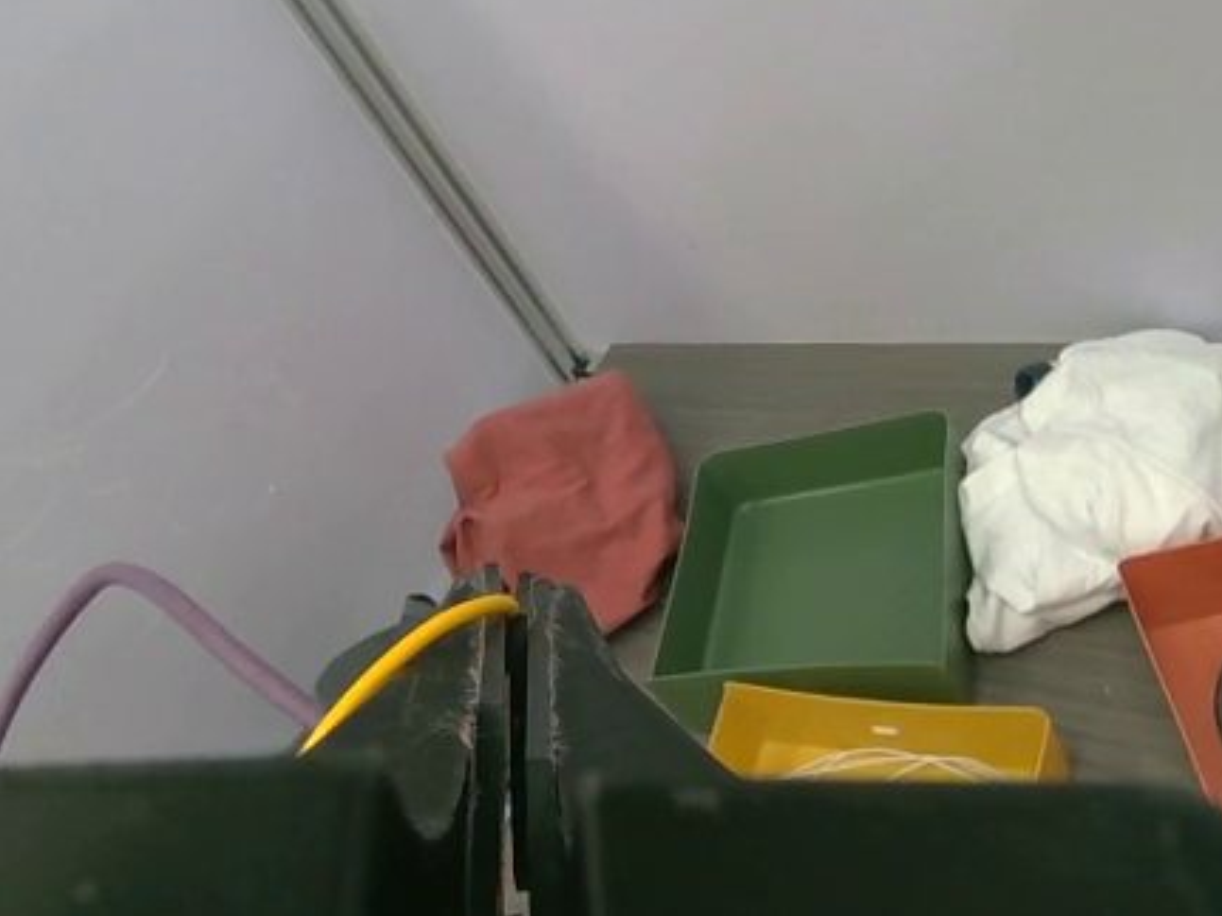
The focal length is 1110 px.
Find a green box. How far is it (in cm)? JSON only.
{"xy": [820, 577], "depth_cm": 75.6}
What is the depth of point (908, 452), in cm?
75.0
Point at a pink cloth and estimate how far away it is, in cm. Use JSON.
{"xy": [562, 477], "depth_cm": 82.7}
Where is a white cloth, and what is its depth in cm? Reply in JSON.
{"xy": [1149, 446], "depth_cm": 61.2}
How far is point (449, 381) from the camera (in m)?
1.013
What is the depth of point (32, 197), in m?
0.739
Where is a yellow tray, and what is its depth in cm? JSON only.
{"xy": [772, 733], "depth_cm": 67.2}
